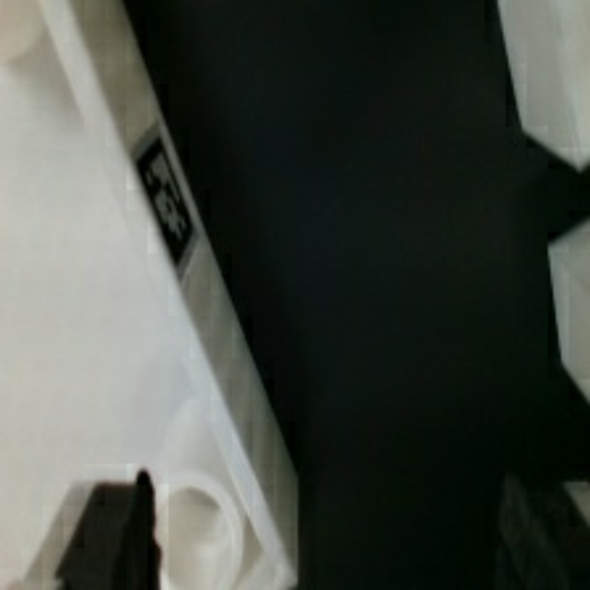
Q1. Range to the spot at (67, 325)?
A1. 5.9 in

Q2. Which of these is closer to the viewer: the spot at (504, 409) or the spot at (254, 69)?
A2. the spot at (254, 69)

Q3. Has the spot at (135, 351) got more than 9 in of space between it and the camera? (yes/no)
A3. no

Q4. How far away does the spot at (341, 312) sit from the point where this was shot?
A4. 6.0 in

Q5. Is the spot at (362, 143) less than 3 in out from the lens? (yes/no)
A5. no

Q6. What depth would a depth sensor at the camera report for the spot at (262, 359)?
A6. 6.1 in

Q7. How far apart are the spot at (254, 69) and the spot at (135, 351) in real space, point to point?
A7. 2.9 in

